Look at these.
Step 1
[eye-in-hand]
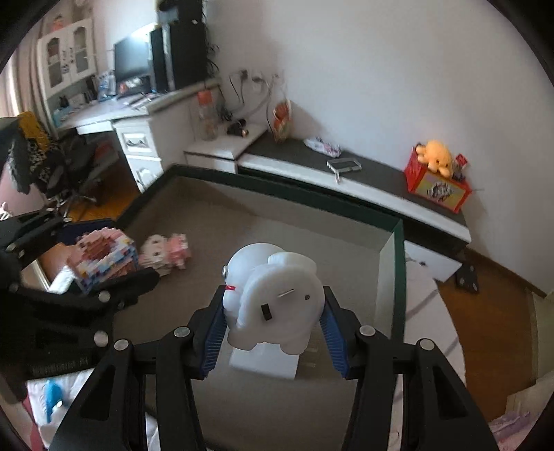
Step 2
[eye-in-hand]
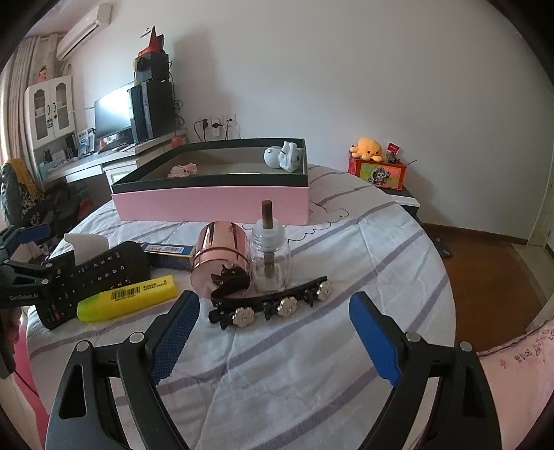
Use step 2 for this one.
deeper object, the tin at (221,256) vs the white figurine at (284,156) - The white figurine
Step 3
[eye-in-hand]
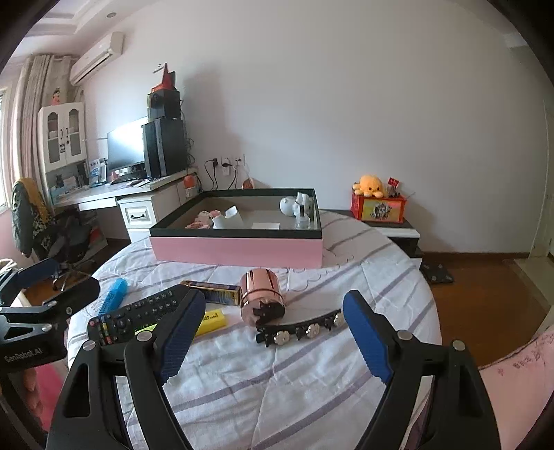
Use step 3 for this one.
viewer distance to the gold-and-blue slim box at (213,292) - 0.242 m
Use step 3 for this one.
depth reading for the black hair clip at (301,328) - 0.192 m
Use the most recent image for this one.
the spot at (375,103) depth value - 1.062 m
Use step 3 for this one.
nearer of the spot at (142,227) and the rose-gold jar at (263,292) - The rose-gold jar at (263,292)
